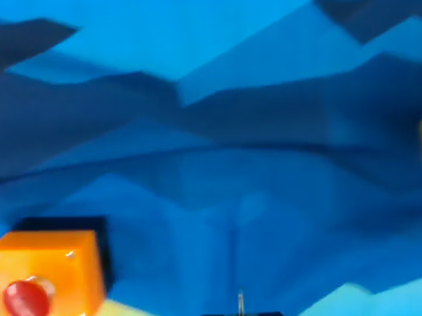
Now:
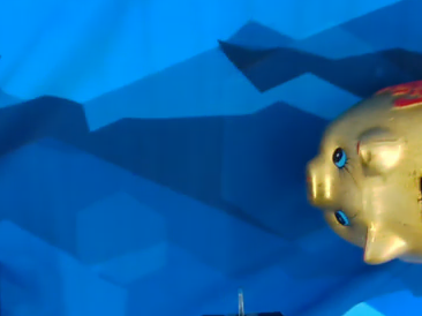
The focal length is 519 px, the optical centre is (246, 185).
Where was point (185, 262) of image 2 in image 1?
[290, 231]
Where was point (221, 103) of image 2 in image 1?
[318, 62]
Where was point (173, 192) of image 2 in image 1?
[273, 160]
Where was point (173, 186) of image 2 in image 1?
[273, 154]
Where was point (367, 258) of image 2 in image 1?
out of view
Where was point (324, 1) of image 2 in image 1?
out of view
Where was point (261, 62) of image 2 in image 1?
[359, 13]
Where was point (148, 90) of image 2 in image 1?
[240, 57]
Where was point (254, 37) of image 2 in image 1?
out of view
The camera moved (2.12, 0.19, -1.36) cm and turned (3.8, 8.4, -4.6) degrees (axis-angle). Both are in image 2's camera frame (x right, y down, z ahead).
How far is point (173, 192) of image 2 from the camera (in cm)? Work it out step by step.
Match in image 1: (273, 160)
Lens distortion: small
Corrected for the turn = (273, 160) rotated by (-3.8, -8.4, 4.6) degrees = (197, 194)
Parallax in x = 197 - 173 = 24 px
Pixels from centre = 197 - 246 = -49 px
Depth = (focal length * move right - pixels from centre * move ahead) / parallax = (519 * 2.12 - (-49) * (-1.36)) / 24 = (1100.28 - 66.64) / 24 = 1033.64 / 24 = 43.1 cm
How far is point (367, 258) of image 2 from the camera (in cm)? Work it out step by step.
Match in image 1: out of view, so can't triangulate
Estimated depth ≈ 33.3 cm
